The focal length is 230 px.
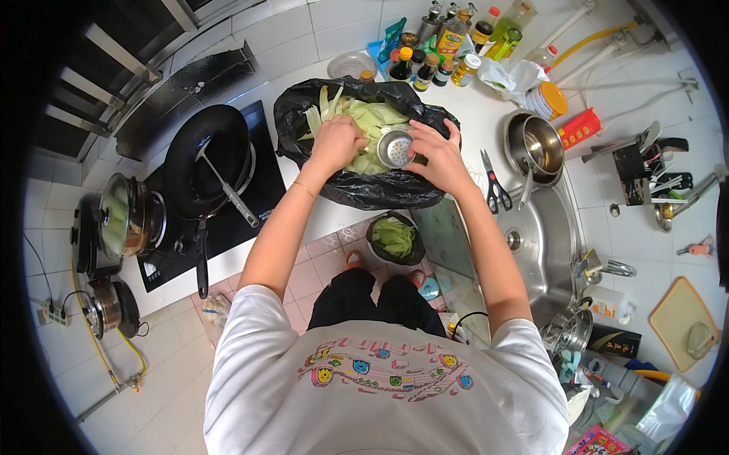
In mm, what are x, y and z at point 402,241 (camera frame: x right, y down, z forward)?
(114, 35, 1111)

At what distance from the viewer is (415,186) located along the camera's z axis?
0.455 meters

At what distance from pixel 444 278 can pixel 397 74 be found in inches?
44.10

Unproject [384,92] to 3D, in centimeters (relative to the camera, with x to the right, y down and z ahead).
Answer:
(1.1, -30.0, 42.6)

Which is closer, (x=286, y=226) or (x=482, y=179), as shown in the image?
(x=286, y=226)

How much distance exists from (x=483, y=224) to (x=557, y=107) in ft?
1.930

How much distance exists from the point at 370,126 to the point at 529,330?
500 mm

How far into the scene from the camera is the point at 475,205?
36.4 cm

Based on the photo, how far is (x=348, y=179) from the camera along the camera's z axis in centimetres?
44.9

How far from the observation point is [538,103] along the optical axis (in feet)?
1.755

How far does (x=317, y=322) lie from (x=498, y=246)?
0.441m

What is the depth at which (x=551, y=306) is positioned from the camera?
772mm

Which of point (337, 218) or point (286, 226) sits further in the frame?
point (337, 218)

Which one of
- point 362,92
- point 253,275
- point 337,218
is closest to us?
point 253,275

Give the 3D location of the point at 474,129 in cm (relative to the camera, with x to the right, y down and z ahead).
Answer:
(30.2, -33.0, 63.7)

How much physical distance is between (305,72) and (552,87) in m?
0.815

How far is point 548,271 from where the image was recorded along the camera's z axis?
2.680ft

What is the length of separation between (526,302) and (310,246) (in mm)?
1200

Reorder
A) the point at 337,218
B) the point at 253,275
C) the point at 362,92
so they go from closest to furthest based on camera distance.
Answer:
the point at 253,275, the point at 362,92, the point at 337,218

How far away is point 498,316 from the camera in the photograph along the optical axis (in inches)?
12.69

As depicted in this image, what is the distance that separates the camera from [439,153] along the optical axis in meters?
0.355

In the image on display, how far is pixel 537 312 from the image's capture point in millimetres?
797
